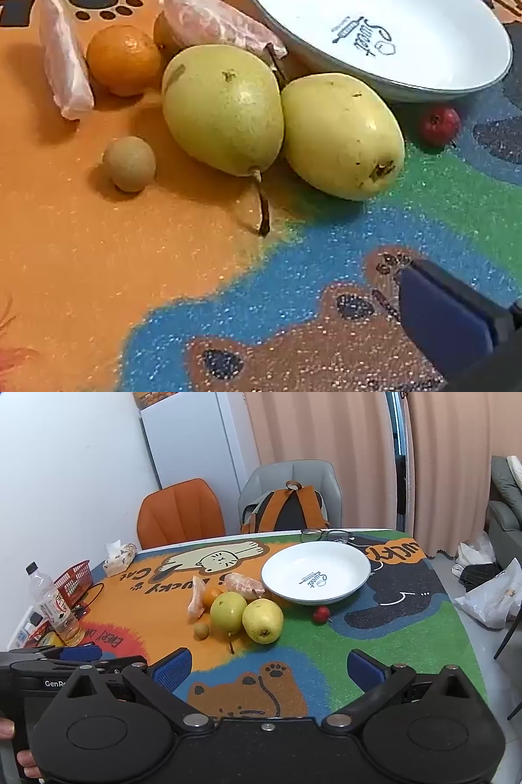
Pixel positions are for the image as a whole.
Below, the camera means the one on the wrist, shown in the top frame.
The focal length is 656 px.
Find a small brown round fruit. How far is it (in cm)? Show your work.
Location: (129, 162)
Edges: (113, 142), (146, 186)
Apparent span = √((146 − 113)² + (186 − 142)²) = 55 px
Actual span ≈ 2.8 cm
Distance = focal length × actual span ÷ apparent span = 656 × 2.8 ÷ 55 = 33.4 cm
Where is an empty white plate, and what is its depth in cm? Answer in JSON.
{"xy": [378, 16], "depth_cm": 50.9}
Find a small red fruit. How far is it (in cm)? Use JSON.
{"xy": [440, 126], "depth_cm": 39.1}
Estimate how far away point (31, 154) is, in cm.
34.4
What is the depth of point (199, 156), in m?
0.34
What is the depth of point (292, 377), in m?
0.27
